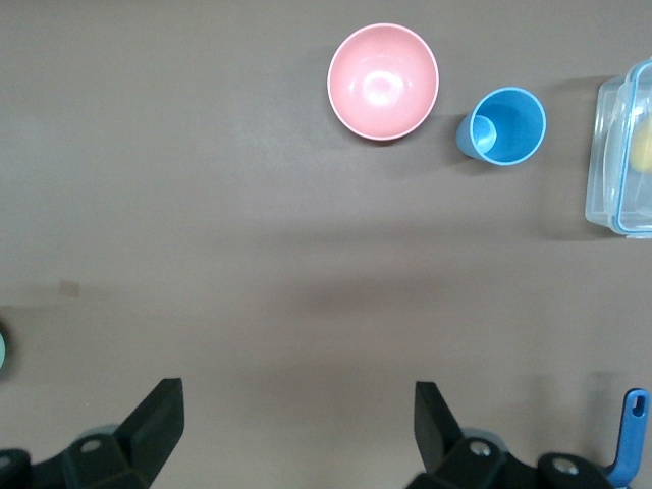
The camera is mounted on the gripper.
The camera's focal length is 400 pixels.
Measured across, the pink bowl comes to 13.4 cm.
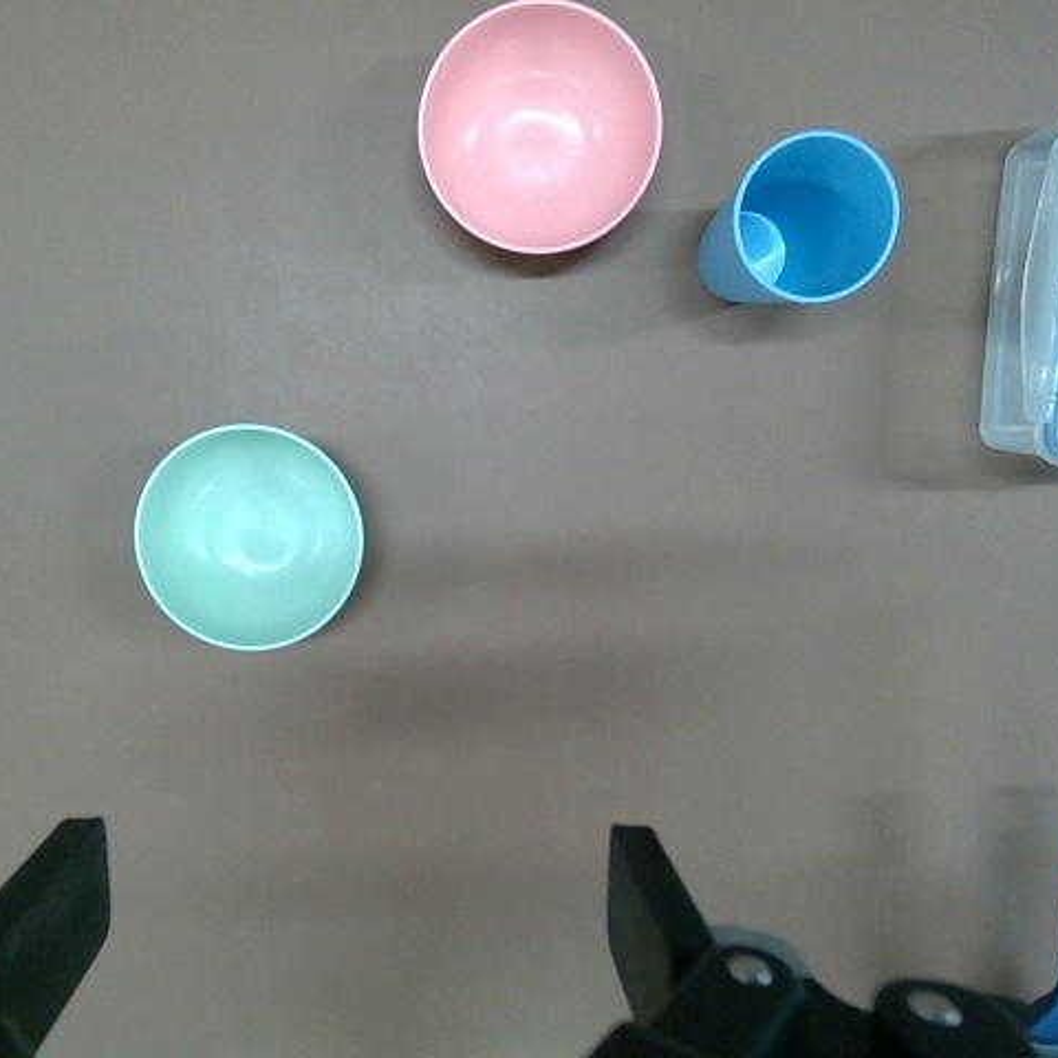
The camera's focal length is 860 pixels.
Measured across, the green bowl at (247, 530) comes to 13.8 cm.
